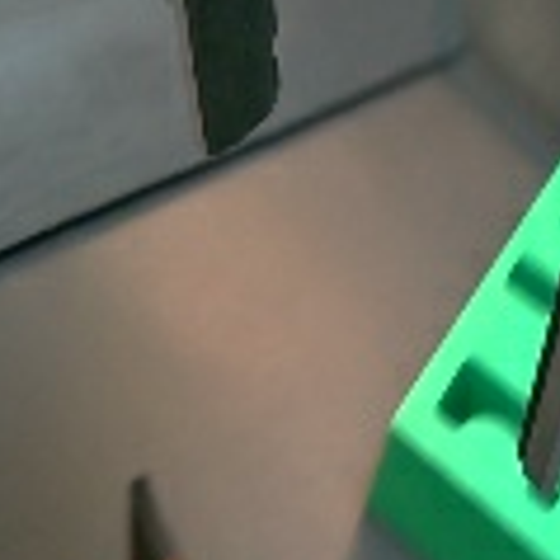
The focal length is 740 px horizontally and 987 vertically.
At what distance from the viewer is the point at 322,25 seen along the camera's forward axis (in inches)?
20.70

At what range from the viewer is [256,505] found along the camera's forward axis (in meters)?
0.341

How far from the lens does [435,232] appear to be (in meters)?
0.477

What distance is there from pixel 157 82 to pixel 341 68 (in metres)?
0.143

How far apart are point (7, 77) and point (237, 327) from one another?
0.499 ft

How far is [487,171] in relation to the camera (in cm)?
52.6

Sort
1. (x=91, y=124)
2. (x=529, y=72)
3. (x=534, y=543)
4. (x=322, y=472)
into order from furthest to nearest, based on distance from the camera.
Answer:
(x=529, y=72) > (x=91, y=124) > (x=322, y=472) > (x=534, y=543)

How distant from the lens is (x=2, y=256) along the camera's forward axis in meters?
0.400

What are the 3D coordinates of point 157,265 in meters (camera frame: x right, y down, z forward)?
(-0.067, -0.005, 0.417)

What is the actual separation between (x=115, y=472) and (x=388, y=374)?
15.1 cm

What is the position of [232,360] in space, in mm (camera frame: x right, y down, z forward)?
(-24, 32, 388)

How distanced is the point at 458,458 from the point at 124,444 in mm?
155

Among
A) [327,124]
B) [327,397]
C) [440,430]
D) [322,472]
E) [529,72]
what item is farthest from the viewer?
[529,72]

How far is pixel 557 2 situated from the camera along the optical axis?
0.548m

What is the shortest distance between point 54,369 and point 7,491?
0.184 ft

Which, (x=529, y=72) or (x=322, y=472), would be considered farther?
(x=529, y=72)

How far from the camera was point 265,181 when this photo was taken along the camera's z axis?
0.475 meters

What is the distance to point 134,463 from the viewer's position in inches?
13.52

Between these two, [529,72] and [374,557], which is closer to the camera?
[374,557]

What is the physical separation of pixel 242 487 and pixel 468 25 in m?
0.382

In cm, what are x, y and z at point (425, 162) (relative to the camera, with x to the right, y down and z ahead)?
(10.3, -6.1, 51.8)

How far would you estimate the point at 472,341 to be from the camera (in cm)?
35.4

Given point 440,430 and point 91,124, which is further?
point 91,124
